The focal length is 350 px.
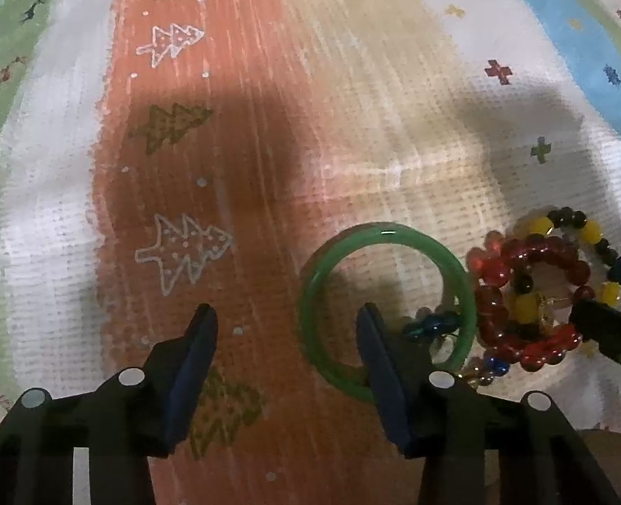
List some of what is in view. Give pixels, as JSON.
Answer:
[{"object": "bangle", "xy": [385, 307]}]

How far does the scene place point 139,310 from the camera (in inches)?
5.09

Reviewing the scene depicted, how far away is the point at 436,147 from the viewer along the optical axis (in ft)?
0.502

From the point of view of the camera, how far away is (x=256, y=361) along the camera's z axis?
129 mm

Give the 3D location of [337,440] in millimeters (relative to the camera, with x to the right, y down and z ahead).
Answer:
(12, 75, 123)

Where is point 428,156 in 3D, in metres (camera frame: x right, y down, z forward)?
(0.056, -0.044, 0.152)

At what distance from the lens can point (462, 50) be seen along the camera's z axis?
16.9cm

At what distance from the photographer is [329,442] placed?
4.84 inches

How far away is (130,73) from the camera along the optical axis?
0.511ft

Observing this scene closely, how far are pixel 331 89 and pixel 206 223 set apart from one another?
89 mm

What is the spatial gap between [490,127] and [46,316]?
0.787 feet

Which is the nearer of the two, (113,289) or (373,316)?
(373,316)

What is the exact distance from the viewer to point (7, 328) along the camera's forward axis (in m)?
0.121

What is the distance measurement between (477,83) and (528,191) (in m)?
0.067

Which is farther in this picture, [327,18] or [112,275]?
[327,18]

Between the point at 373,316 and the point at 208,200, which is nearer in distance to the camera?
the point at 373,316

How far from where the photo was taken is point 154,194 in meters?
0.140

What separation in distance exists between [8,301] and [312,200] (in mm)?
161
